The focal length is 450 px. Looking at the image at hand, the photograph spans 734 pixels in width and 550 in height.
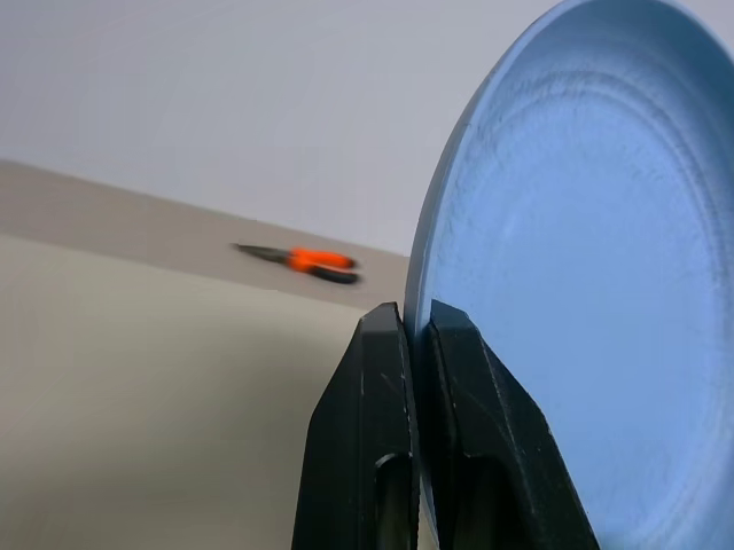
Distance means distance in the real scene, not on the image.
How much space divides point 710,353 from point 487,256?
0.13 meters

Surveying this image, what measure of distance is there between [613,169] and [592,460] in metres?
0.10

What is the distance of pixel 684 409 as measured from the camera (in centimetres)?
17.4

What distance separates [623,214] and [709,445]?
10.3 centimetres

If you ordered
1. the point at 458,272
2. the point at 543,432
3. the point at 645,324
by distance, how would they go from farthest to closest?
the point at 645,324 → the point at 458,272 → the point at 543,432

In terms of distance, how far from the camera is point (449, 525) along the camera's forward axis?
67 millimetres

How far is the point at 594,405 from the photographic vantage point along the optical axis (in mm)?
149

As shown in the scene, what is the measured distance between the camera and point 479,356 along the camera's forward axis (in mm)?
73

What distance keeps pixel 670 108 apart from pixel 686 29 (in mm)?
26

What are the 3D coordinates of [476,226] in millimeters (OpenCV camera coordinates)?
(30, -14, 122)

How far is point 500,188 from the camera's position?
0.13m

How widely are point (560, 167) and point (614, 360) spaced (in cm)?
6.8

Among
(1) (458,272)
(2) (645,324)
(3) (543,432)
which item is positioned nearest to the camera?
(3) (543,432)

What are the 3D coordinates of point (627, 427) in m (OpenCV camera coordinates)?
(0.093, 0.054, 0.159)

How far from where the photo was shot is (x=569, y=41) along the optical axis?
5.17 inches

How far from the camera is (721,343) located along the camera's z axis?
7.49 inches

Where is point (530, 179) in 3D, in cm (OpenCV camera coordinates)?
(4.9, -2.9, 13.4)

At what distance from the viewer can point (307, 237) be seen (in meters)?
0.67

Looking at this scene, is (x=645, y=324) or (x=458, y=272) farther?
(x=645, y=324)

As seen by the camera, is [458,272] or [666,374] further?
[666,374]

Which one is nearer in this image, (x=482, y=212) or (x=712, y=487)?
(x=482, y=212)

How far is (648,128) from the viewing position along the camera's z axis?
0.16 m

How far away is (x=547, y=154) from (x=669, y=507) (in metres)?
0.14
